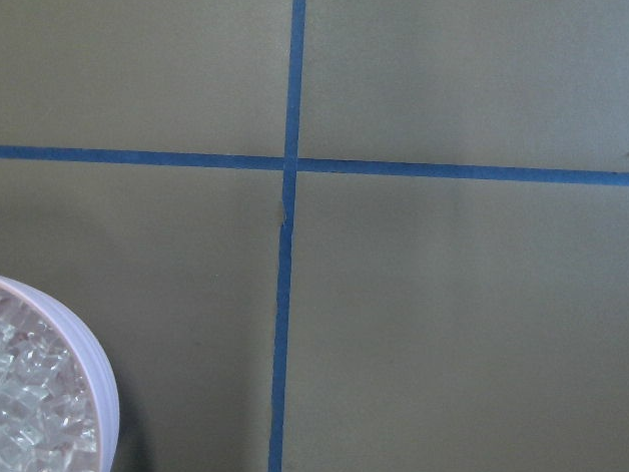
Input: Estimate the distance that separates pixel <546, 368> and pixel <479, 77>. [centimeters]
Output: 22.7
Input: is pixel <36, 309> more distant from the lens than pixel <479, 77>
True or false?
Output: false
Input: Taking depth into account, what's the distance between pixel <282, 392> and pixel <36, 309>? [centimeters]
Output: 17.8
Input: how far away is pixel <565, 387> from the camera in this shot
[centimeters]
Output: 34.8
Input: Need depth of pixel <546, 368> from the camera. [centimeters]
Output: 34.8
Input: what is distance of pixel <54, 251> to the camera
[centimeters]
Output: 35.2
